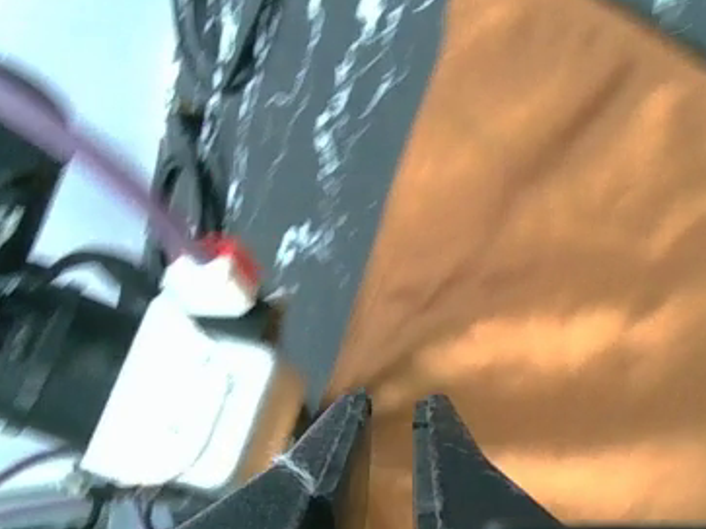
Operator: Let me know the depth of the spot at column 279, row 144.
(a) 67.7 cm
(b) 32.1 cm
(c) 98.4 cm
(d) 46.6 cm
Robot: d
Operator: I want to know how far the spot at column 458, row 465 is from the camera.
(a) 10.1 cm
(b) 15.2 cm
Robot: a
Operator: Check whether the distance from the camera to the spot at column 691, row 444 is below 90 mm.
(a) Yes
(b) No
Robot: b
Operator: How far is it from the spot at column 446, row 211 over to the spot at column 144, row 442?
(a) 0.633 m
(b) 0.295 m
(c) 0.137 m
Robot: c
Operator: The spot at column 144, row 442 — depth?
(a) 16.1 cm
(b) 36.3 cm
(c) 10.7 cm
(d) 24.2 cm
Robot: d
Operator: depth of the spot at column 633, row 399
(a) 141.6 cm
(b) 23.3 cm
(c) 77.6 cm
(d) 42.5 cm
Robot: b
